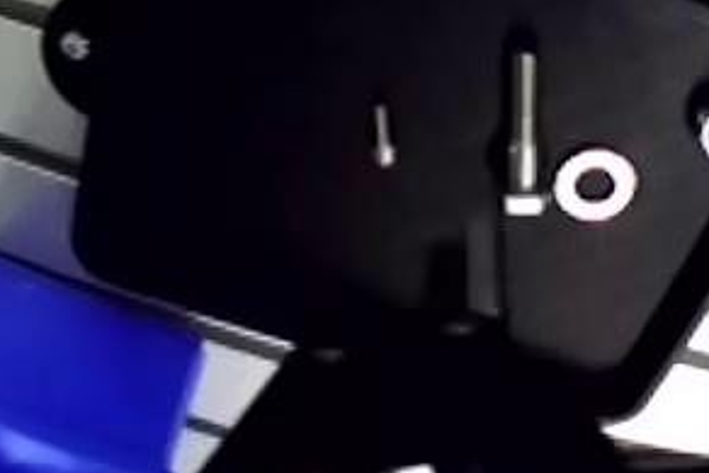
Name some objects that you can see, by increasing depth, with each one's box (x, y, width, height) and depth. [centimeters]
1. silver metal bolt: [505, 51, 41, 165], 26.6 cm
2. silver metal washer: [554, 148, 85, 75], 27.6 cm

